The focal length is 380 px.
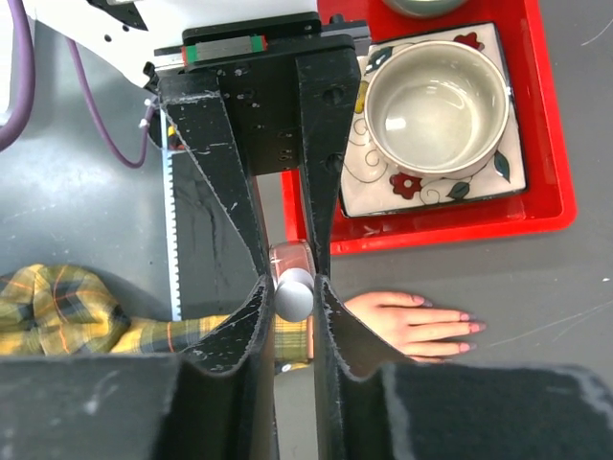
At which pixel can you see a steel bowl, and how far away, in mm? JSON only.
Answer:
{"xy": [437, 104], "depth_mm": 439}

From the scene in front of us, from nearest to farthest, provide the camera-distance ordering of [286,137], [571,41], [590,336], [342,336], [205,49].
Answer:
[342,336] < [205,49] < [286,137] < [590,336] < [571,41]

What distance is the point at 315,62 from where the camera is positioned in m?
0.130

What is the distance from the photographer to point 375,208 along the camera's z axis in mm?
439

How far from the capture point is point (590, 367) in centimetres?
41.5

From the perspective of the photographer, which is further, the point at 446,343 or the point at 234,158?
the point at 446,343

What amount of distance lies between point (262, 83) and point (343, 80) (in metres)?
0.031

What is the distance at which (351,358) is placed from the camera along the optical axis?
74 mm

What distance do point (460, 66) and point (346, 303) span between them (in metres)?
0.293

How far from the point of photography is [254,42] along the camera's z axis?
5.14 inches

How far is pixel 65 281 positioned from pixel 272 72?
48.8 centimetres

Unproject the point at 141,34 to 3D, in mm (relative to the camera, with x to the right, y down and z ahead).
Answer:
(-158, -190, 355)

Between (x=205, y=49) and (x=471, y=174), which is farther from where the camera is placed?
(x=471, y=174)

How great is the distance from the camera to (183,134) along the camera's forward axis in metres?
0.138

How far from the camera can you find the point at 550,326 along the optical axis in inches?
16.77

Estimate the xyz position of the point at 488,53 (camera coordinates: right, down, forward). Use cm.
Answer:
(21.3, -21.0, 43.4)

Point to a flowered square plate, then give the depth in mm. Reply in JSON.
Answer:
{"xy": [508, 181], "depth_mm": 417}

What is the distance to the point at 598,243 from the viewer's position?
16.77 inches

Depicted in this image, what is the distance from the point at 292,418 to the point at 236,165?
0.407 m
